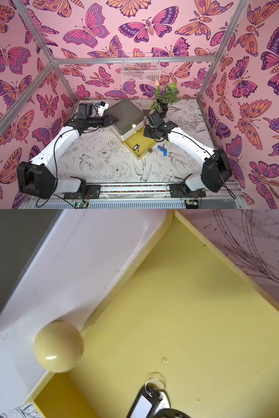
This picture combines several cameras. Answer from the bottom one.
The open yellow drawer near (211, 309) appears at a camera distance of 225 millimetres.
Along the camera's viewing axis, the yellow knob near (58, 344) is 159 millimetres out.
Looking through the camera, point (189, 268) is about 232 millimetres away.
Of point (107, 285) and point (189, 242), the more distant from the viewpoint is point (189, 242).
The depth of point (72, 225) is 118 millimetres.
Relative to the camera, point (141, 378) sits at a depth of 255 millimetres.
